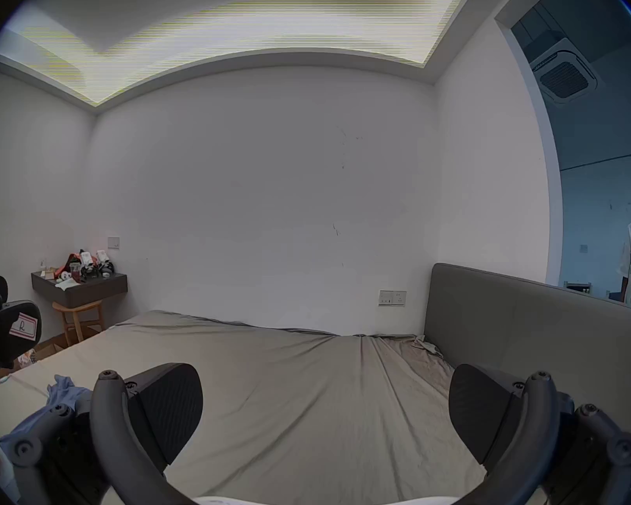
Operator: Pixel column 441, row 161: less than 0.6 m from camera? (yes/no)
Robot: no
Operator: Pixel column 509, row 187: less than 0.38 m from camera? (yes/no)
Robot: no
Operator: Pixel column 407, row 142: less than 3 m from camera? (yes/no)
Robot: yes
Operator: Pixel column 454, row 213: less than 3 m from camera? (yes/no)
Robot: yes
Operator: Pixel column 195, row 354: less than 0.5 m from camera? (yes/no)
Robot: no
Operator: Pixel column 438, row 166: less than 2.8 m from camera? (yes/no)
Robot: yes
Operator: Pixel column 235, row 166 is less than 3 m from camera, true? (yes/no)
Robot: yes
